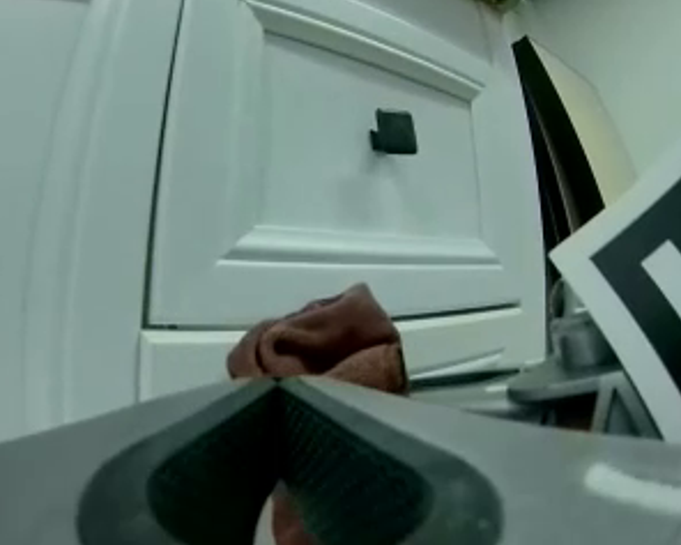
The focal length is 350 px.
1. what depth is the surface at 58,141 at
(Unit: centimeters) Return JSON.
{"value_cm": 11.7}
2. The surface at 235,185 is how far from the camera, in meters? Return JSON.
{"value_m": 0.166}
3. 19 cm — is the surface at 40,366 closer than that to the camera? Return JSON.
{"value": true}
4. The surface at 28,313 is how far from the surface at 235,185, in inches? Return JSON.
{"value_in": 4.6}
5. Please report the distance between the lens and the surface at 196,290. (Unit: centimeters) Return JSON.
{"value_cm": 15.5}
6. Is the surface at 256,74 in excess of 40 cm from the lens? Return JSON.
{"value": false}
